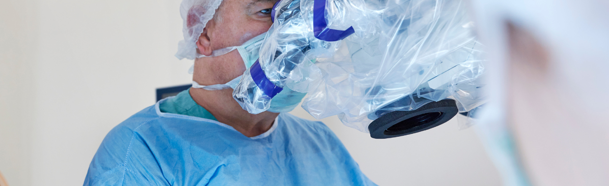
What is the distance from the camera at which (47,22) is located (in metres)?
2.37

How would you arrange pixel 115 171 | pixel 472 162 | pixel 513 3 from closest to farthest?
pixel 513 3, pixel 115 171, pixel 472 162

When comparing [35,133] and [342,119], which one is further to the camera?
[35,133]

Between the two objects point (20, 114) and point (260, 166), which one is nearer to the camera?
point (260, 166)

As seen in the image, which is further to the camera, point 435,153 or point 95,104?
point 95,104

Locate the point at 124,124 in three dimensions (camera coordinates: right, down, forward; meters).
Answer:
(-0.42, 0.07, 1.06)

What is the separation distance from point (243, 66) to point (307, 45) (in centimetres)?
38

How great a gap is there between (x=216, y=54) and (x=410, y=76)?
0.64m

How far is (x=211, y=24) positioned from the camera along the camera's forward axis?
1175 millimetres

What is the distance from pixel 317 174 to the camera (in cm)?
123

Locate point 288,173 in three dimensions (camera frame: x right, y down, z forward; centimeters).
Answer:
(-4, 20, 118)

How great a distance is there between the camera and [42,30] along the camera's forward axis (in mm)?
2358

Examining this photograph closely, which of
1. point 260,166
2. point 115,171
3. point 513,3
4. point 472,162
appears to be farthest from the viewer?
point 472,162

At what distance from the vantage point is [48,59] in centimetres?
235

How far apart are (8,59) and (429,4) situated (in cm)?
232

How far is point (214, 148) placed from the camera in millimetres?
1064

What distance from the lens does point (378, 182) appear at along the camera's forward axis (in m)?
1.86

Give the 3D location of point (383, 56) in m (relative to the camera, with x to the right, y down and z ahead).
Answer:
(0.10, -0.05, 0.60)

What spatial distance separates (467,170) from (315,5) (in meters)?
1.14

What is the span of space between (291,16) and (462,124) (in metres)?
0.38

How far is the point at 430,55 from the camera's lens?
1.81ft

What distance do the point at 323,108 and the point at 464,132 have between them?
0.94 m

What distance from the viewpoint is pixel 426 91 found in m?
0.69
